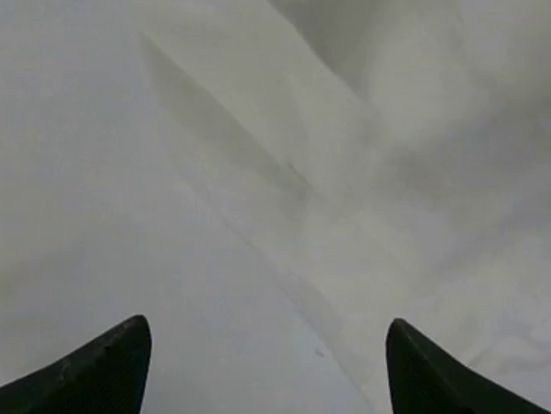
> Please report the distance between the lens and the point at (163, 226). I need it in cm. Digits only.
31.0
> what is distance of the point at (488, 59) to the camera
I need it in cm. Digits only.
21.5
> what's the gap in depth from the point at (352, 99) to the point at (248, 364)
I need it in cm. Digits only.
7.6
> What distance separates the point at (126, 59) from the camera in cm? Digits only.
28.4
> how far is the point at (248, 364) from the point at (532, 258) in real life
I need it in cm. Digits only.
16.2
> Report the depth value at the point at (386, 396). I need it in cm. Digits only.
28.6
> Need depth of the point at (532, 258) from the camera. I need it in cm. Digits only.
23.1
